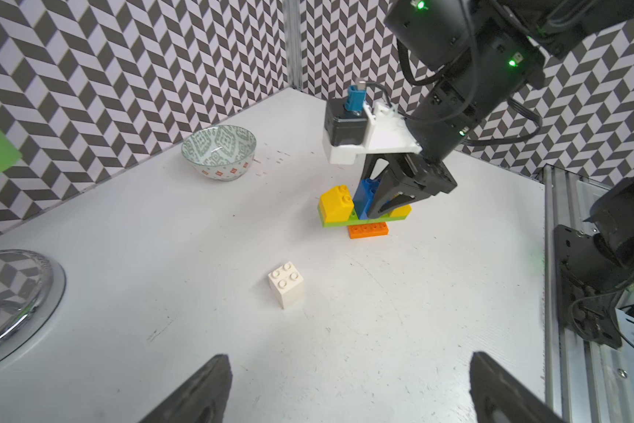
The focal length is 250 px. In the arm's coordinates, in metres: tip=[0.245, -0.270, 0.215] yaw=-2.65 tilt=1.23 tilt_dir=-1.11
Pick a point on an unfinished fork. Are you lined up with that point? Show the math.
Unfinished fork: pixel (348, 219)
Spot straight below the gripper: below the picture
Offset right in the picture ≈ 0.029 m
Offset up in the picture ≈ 0.196 m
Picture right, in the arm's axes = (cos(yaw), sin(yaw)) = (cos(-2.65), sin(-2.65)) = (-0.882, -0.472)
Picture up, in the arm's axes = (-sin(yaw), cos(yaw)) = (0.472, -0.882)
Move = offset right × picture right + offset up × picture up = 0.029 × (-0.882, -0.472) + 0.196 × (0.472, -0.882) = (0.067, -0.187) m
Goal = tip + move = (0.245, -0.270) + (0.067, -0.187) = (0.312, -0.457) m
Distance to move = √(0.067² + (-0.187)²) = 0.199 m
Lined up (within 0.02 m)? 0.199 ≥ 0.02, so no
